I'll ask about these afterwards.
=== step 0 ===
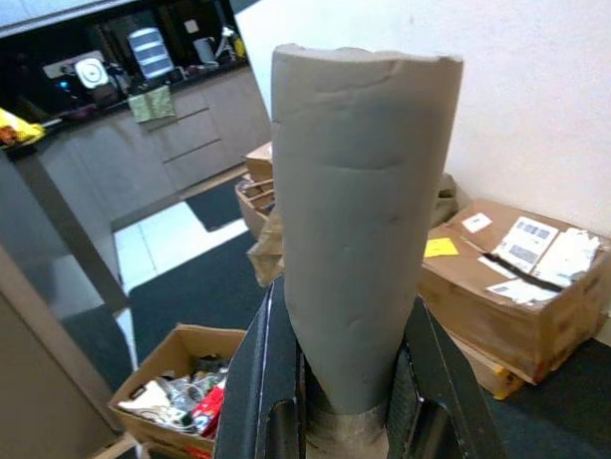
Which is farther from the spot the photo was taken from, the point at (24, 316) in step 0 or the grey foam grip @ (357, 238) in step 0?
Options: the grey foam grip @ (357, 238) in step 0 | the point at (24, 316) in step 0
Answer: the point at (24, 316) in step 0
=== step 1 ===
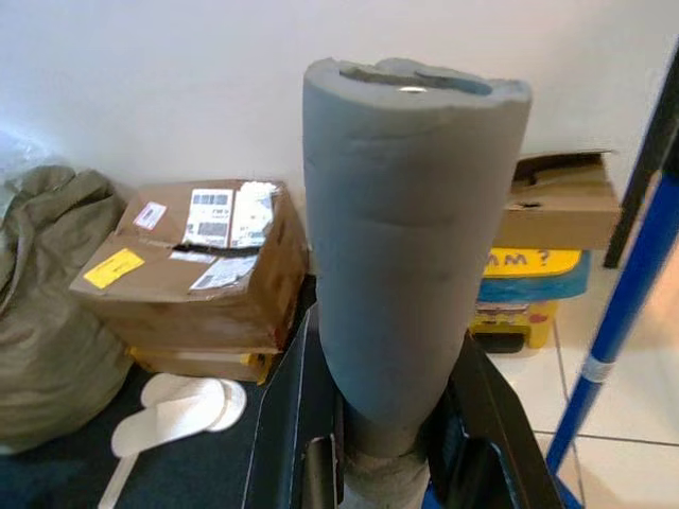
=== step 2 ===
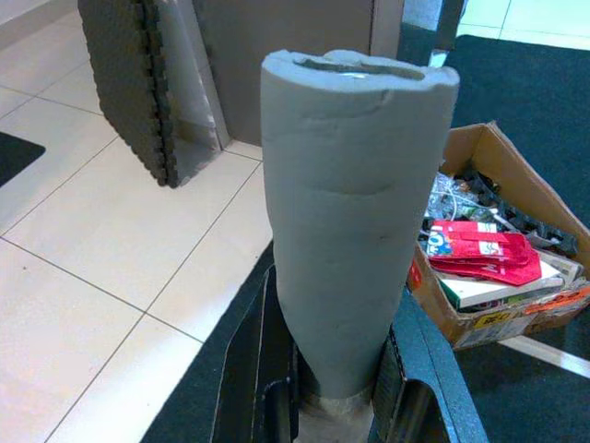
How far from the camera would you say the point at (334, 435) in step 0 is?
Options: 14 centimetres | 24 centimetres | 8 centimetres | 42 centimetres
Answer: 8 centimetres
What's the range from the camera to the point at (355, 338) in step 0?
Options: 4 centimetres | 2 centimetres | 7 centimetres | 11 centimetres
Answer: 7 centimetres
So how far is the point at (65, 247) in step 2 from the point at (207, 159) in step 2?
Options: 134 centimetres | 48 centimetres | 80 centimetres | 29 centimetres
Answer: 48 centimetres
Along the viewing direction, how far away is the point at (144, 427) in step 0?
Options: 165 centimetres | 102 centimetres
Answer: 102 centimetres
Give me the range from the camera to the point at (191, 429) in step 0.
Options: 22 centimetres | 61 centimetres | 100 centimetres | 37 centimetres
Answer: 100 centimetres
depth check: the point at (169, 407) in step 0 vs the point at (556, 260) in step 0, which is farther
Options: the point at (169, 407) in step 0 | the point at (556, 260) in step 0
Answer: the point at (169, 407) in step 0
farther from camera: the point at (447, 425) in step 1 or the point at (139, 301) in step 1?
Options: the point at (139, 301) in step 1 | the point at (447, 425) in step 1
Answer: the point at (139, 301) in step 1
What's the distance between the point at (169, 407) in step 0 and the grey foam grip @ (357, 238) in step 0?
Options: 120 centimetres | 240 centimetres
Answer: 120 centimetres
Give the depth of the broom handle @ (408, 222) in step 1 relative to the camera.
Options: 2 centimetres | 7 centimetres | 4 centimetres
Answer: 7 centimetres
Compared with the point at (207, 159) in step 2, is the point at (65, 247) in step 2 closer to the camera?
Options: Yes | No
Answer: Yes
